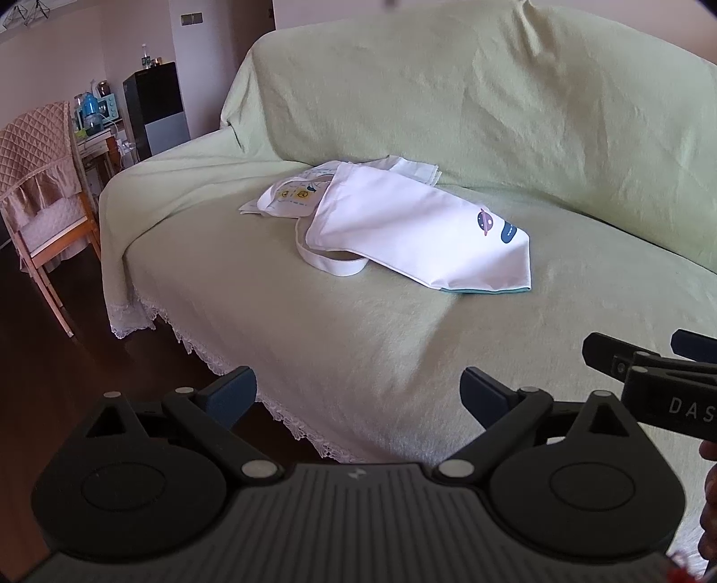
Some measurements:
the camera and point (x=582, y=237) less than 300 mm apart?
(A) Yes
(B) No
(B)
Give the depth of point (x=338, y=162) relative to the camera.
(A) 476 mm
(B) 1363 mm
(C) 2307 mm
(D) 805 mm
(D)
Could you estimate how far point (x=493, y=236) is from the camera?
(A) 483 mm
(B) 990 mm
(A)
